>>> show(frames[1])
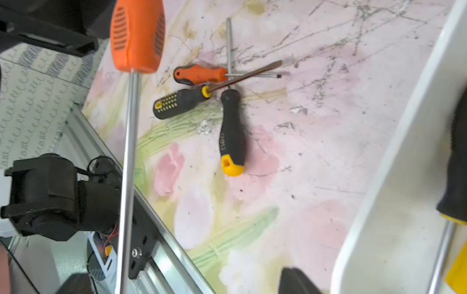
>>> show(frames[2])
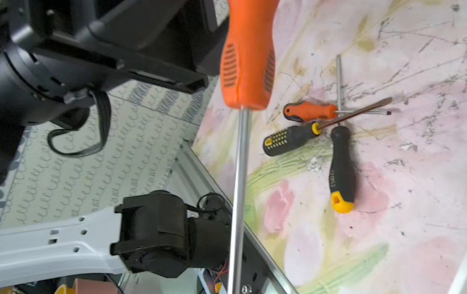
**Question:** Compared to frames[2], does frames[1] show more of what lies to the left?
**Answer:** no

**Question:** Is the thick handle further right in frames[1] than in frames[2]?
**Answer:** no

